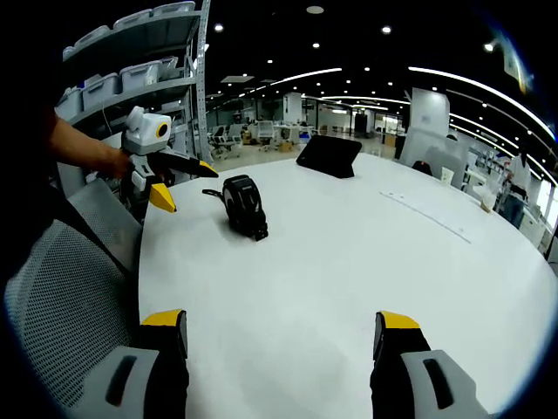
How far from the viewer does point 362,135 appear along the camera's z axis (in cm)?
471.3

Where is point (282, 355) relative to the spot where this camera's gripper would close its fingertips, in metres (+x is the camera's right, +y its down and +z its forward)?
(-0.003, 0.059, 0.010)

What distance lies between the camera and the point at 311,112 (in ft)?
15.912

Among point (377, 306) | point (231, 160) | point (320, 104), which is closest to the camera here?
point (377, 306)

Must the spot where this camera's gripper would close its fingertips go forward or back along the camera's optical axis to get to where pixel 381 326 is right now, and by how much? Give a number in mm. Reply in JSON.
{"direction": "back", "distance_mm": 40}

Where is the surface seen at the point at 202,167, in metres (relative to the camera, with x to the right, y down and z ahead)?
(-0.151, -0.106, 0.321)

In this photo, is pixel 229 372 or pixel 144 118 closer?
pixel 229 372

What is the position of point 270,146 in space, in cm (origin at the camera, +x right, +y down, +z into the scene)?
(-26.1, -187.4, 428.1)

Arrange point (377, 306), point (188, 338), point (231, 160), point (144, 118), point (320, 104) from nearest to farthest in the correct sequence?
point (188, 338)
point (377, 306)
point (144, 118)
point (231, 160)
point (320, 104)

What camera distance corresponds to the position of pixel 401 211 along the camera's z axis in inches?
14.30

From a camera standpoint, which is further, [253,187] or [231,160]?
[231,160]

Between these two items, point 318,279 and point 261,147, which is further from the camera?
point 261,147

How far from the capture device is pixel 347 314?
171 millimetres

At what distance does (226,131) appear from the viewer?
447.9cm

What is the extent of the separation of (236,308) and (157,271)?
13.8 centimetres

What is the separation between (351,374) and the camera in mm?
113

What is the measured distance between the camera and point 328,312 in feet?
0.576

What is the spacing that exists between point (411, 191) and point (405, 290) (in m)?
0.431

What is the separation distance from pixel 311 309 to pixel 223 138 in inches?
186.84

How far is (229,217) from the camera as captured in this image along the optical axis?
0.328m

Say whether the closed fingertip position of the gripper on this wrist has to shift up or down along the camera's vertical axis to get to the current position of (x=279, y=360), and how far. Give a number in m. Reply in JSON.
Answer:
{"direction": "down", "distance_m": 0.062}

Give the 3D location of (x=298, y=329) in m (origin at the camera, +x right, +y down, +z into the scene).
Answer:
(0.017, 0.105, 0.159)

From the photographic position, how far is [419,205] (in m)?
0.395

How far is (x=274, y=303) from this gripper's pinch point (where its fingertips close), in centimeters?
6.8

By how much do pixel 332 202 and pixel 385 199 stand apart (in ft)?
0.508

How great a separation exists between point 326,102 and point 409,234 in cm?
586.5

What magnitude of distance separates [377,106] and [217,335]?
6389 mm
